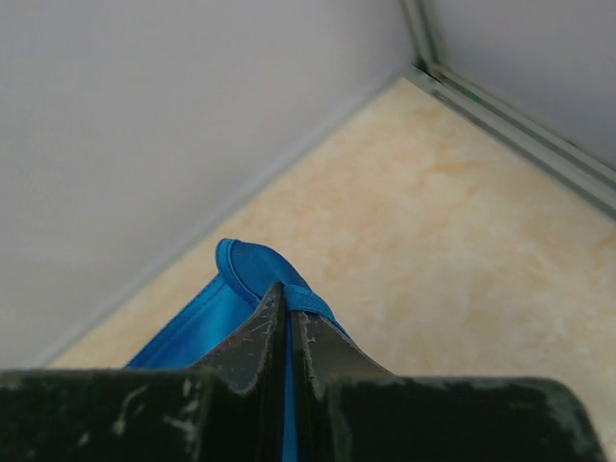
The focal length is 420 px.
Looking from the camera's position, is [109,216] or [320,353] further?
[109,216]

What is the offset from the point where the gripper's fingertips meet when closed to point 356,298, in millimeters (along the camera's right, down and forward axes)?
(59, 52, 304)

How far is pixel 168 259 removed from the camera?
2.070 feet

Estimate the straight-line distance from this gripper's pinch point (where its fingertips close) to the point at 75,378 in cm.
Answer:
11.7

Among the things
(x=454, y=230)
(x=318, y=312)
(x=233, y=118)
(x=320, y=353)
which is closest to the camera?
(x=320, y=353)

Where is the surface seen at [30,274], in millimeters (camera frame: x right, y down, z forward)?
(-382, 60, 560)

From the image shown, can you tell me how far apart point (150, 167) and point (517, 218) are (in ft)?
1.429

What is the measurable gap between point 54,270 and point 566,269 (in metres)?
0.620

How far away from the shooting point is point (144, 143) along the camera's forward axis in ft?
1.677

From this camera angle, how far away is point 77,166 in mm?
493

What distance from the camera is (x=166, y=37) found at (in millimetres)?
445

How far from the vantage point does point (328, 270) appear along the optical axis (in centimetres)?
48.5

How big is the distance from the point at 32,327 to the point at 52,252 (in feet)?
0.510

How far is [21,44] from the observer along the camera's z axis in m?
0.394

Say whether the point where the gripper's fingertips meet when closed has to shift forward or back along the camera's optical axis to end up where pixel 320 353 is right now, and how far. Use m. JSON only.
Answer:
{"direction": "back", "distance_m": 0.065}

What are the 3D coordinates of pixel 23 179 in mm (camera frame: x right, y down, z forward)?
(-331, -60, 474)

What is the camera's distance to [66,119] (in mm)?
455

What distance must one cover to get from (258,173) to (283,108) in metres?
0.104

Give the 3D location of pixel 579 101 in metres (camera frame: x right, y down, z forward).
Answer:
(0.262, -0.125, 0.402)

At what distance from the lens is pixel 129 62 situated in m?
0.445

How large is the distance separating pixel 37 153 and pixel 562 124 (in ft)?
1.899

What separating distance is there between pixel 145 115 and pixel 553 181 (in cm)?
45.3

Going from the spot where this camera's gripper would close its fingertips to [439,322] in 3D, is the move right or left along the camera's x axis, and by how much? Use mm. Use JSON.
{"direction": "right", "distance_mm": 133}

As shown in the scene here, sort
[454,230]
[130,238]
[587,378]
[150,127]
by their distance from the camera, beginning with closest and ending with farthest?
[587,378] < [454,230] < [150,127] < [130,238]

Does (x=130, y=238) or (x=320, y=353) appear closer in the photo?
(x=320, y=353)

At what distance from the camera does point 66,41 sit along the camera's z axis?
408mm

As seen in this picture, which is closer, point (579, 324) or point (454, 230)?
point (579, 324)
